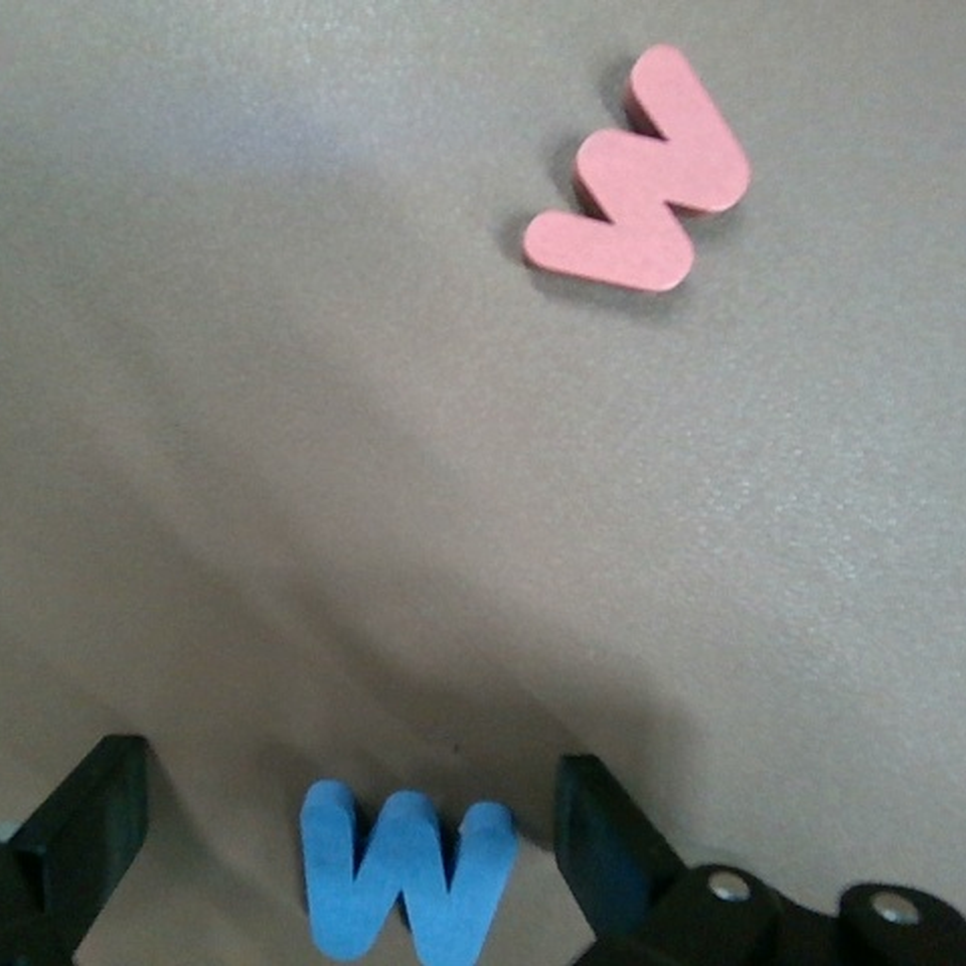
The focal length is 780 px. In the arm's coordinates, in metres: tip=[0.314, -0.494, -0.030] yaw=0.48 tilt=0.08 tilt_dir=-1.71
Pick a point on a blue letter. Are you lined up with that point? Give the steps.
Blue letter: pixel (353, 884)
Spot straight below the gripper: (357, 786)
Offset right in the image ≈ 0.003 m
Offset up in the image ≈ -0.004 m
Image right, in the arm's axes = (cos(yaw), sin(yaw)) = (cos(0.48), sin(0.48)) = (0.887, 0.462)
Image up, in the arm's axes = (-sin(yaw), cos(yaw)) = (-0.462, 0.887)
Move = offset right · image right + offset up · image up = 0.003 · (0.887, 0.462) + (-0.004) · (-0.462, 0.887) = (0.005, -0.002) m
New position = tip + move = (0.314, -0.494) + (0.005, -0.002) = (0.319, -0.496) m
Length of the move = √(0.005² + (-0.002)²) = 0.005 m
Lined up (within 0.02 m)? 0.005 < 0.02, so yes
